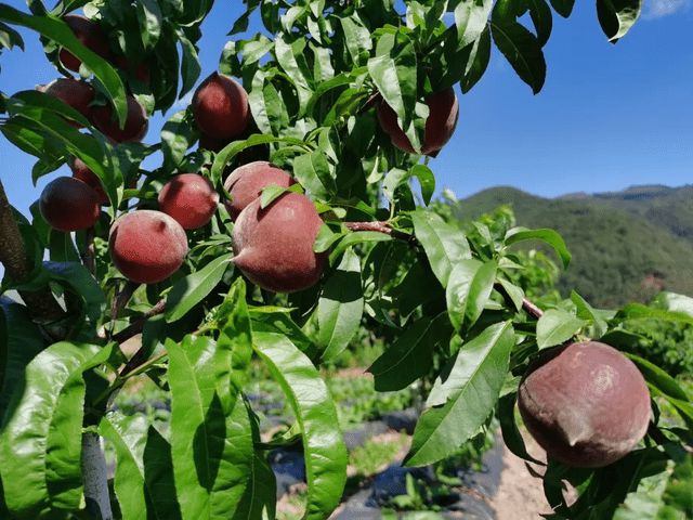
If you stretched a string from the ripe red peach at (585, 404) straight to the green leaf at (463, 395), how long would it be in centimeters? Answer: Approximately 6.7 cm
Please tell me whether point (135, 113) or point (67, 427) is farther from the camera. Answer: Point (135, 113)
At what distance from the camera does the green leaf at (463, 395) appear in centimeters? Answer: Approximately 45.0 cm
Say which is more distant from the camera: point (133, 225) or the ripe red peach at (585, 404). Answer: Point (133, 225)
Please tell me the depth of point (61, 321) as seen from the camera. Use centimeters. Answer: Approximately 50.0 cm
